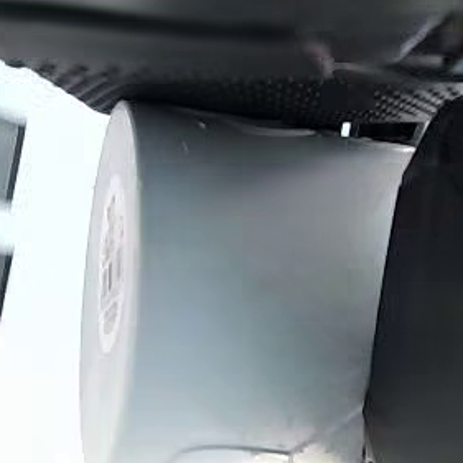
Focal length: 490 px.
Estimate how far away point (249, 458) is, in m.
0.073
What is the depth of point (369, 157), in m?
0.084
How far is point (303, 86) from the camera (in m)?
0.068
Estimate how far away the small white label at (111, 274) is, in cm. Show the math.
True size ≈ 2.9 cm
Edges: (110, 351), (114, 177)
Size in the image = √((114 - 110)² + (351 - 177)²) = 174 px
Depth = focal length · true size / size in the image = 490 · 2.9 / 174 = 8.2 cm
